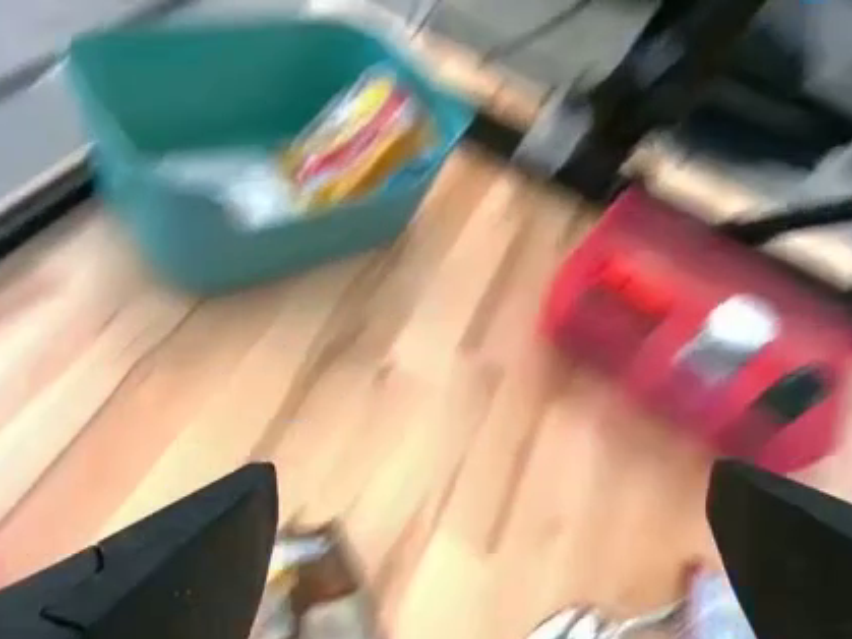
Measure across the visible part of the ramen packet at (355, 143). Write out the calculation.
Physical size ≈ 12.2 cm
Endpoints: (298, 186), (413, 100)
Size in pixels = √((413 − 298)² + (186 − 100)²) = 144 px
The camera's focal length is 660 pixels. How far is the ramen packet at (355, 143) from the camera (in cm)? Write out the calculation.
Depth = focal length × physical size / size in pixels = 660 × 12.2 / 144 = 55.9 cm
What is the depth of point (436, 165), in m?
0.529
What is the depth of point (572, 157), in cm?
70.1
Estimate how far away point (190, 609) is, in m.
0.077
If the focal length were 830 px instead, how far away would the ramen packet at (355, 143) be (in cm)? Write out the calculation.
Depth = focal length × physical size / size in pixels = 830 × 12.2 / 144 = 70.3 cm
